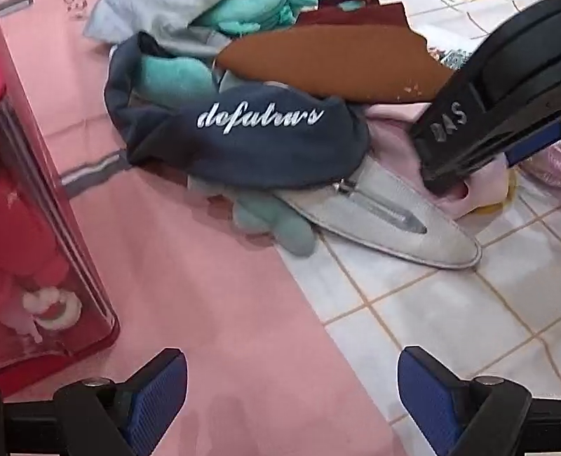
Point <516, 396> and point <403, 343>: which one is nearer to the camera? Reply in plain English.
Pretty sure it's point <516, 396>.
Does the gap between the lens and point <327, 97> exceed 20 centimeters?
Yes.
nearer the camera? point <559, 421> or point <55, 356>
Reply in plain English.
Pretty sure it's point <559, 421>.
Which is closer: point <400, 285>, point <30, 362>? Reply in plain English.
Point <30, 362> is the nearer one.
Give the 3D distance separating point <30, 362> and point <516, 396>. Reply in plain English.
They're about 16.9 centimeters apart.
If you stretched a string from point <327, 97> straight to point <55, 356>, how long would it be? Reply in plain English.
Estimated: 16.4 centimeters.
